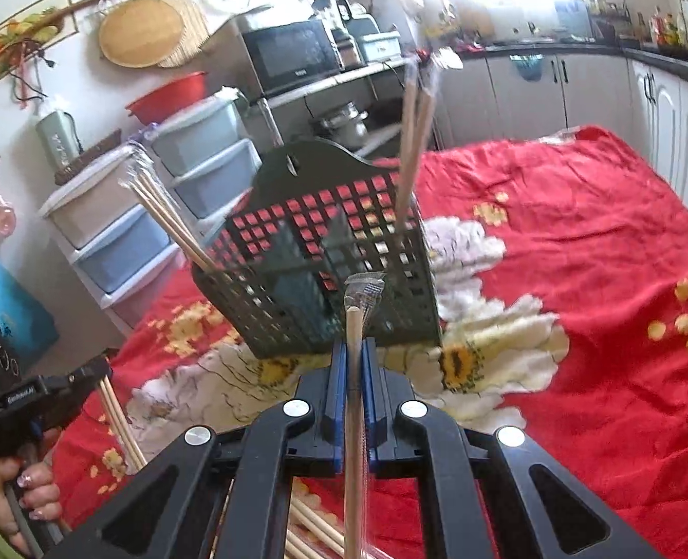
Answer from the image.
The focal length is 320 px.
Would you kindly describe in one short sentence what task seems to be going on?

Grippers are being used to pick up thin wooden sticks and place them in a holder.

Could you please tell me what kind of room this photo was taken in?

A home kitchen

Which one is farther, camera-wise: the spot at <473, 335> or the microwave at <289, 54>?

The microwave at <289, 54>

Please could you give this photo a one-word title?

Sorting

